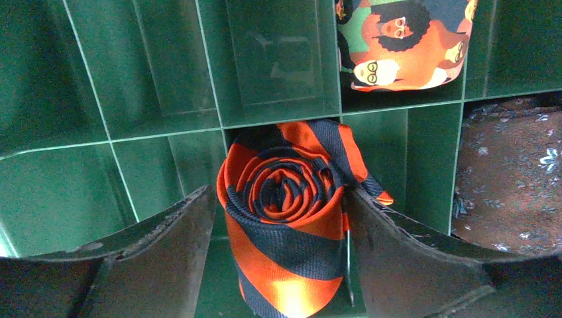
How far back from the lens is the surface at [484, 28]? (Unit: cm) 18.5 centimeters from the camera.
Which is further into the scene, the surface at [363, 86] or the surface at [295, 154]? The surface at [295, 154] is the more distant one.
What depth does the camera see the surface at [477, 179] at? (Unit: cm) 14.1 centimeters or so.
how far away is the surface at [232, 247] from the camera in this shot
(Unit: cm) 12.6 centimeters.
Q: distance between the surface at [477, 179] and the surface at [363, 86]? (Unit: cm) Around 7.7 centimeters.
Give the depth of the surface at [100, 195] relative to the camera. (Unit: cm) Close to 21.5 centimeters.
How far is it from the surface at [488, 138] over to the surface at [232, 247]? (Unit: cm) roughly 12.9 centimeters
